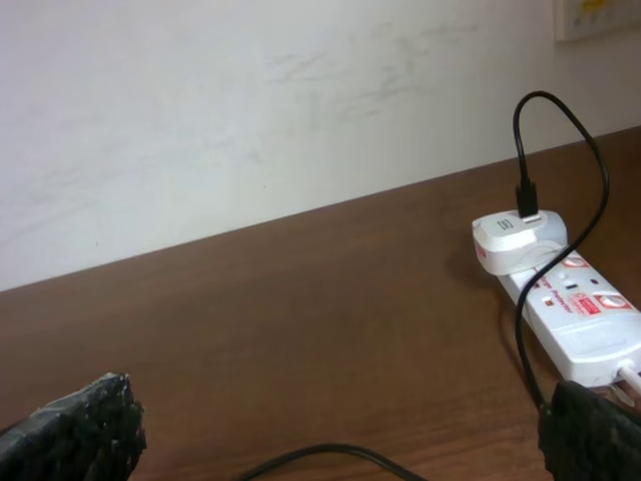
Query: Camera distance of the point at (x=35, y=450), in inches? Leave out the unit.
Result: 2.7
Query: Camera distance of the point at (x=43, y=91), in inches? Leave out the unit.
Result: 21.9
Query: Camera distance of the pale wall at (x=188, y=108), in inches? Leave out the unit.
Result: 22.4
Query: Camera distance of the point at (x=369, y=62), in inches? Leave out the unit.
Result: 21.5
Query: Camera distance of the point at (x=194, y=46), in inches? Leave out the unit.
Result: 21.1
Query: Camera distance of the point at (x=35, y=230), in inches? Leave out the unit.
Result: 25.3
